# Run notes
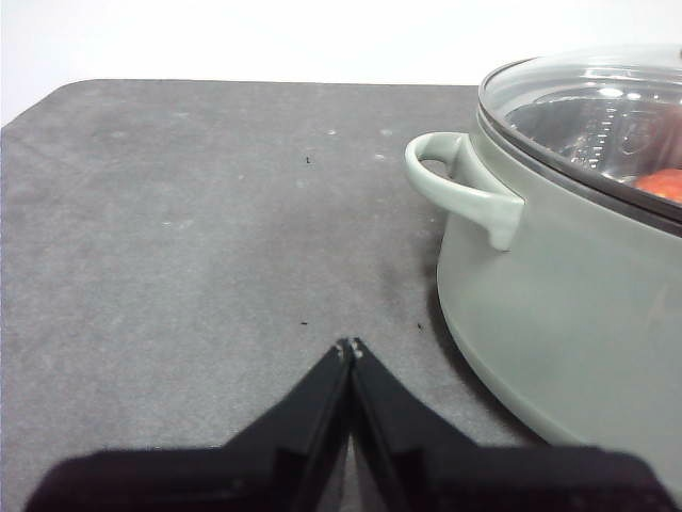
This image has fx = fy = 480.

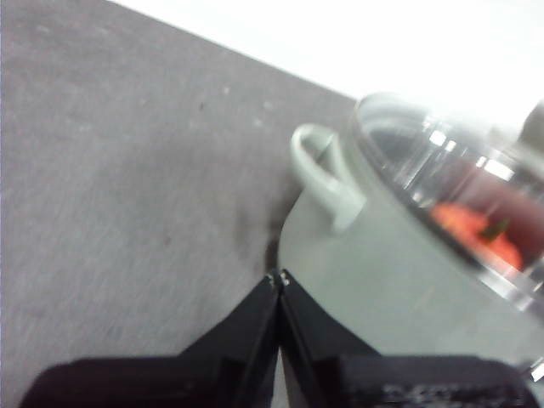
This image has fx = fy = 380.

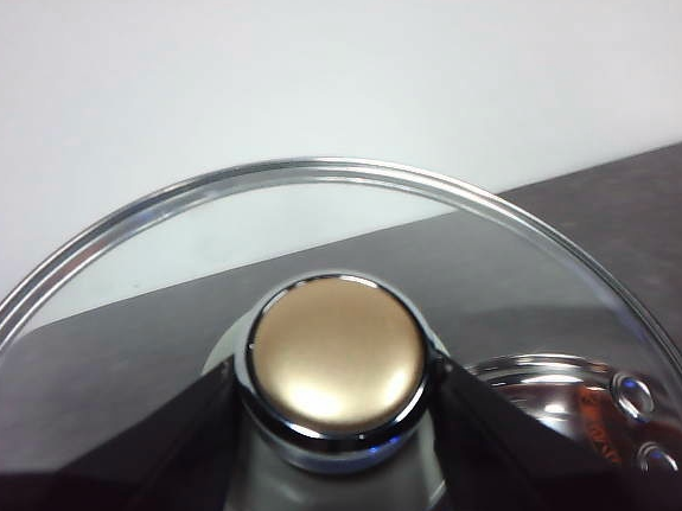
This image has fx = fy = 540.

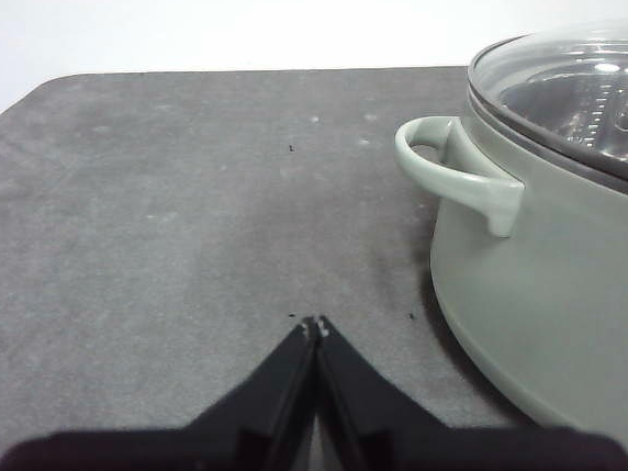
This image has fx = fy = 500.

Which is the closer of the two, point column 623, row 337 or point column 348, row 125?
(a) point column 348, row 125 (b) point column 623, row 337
b
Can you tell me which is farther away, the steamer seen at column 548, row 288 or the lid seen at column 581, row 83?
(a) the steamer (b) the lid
b
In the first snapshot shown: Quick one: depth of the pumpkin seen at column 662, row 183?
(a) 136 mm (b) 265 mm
b
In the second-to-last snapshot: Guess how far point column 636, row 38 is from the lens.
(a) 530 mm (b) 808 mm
b
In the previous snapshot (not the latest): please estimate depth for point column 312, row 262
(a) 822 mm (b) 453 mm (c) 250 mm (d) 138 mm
a
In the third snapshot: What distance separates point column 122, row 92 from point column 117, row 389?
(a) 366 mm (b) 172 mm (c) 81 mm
a
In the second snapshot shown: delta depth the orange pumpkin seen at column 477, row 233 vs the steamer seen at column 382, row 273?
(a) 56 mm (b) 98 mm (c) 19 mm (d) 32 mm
b
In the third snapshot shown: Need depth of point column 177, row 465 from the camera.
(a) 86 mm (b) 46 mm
a
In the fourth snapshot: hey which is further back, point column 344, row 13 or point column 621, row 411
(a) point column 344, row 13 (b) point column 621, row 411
a
